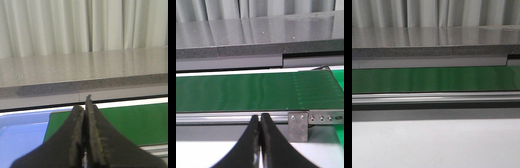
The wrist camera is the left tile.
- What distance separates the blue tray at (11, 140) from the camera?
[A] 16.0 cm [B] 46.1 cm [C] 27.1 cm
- B
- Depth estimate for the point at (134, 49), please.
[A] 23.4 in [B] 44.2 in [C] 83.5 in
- B
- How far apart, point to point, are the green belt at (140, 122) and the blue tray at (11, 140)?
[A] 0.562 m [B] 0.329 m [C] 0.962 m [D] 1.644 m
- B
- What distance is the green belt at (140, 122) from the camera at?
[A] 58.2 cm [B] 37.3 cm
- B
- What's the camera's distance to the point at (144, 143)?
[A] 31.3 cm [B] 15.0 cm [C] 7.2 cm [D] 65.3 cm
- A
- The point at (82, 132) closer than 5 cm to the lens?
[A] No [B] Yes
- A
